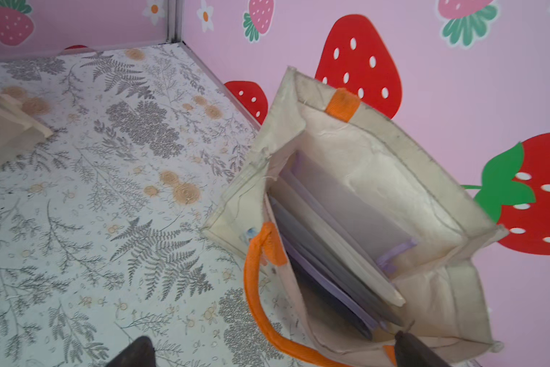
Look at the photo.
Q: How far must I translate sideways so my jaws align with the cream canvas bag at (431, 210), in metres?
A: About 0.205 m to the right, I think.
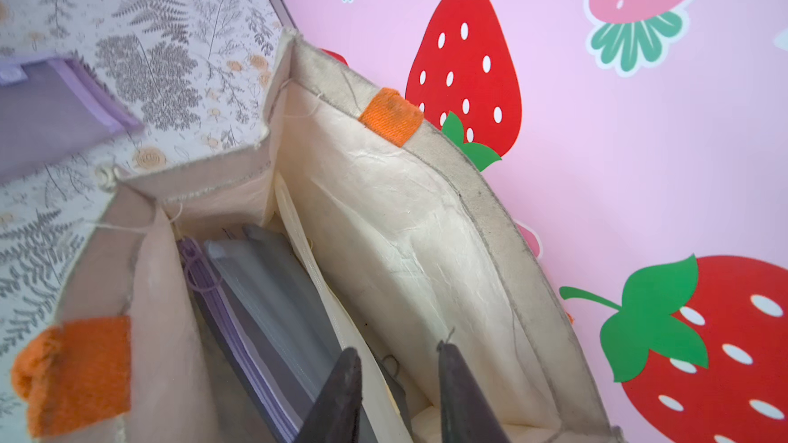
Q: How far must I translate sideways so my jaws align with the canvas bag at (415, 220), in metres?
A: About 0.015 m to the right, I think.
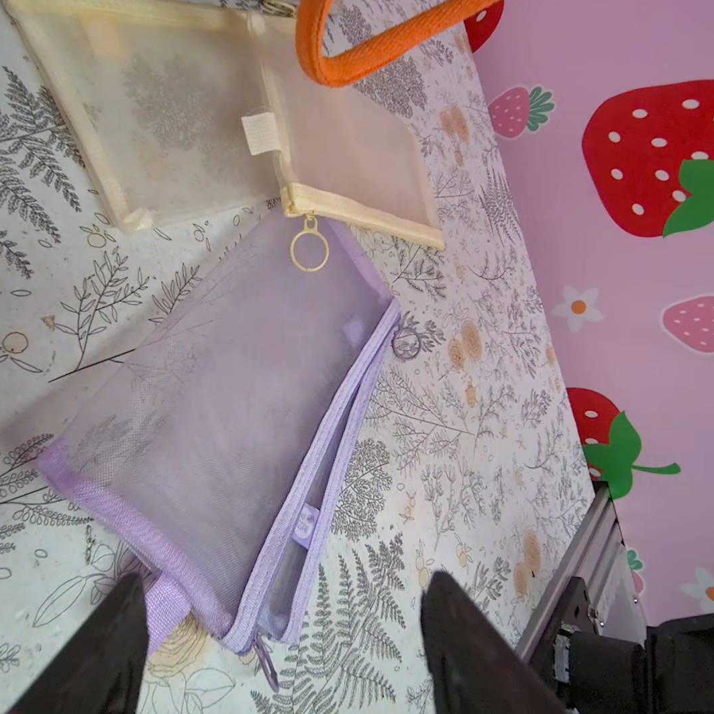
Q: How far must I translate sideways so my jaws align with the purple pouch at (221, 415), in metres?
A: About 0.037 m to the left, I think.
